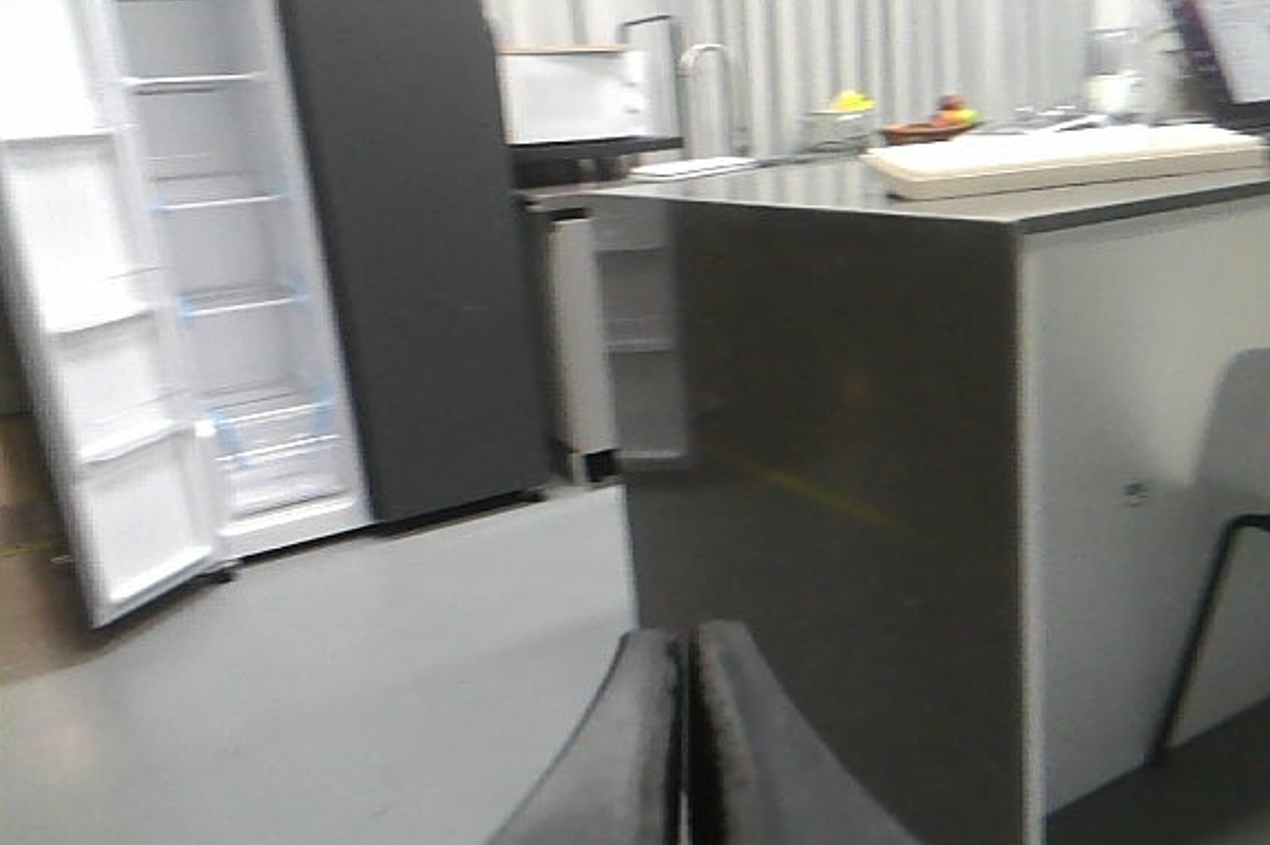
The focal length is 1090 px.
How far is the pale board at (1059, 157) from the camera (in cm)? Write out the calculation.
Actual size ≈ 43.1 cm
Opposite edges: (876, 174), (1262, 139)
Apparent size = √((1262 - 876)² + (174 - 139)²) = 388 px
Depth = focal length · actual size / apparent size = 1090 · 43.1 / 388 = 121.1 cm
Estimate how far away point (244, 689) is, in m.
2.156
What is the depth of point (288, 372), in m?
3.166
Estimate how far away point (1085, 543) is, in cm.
152.8
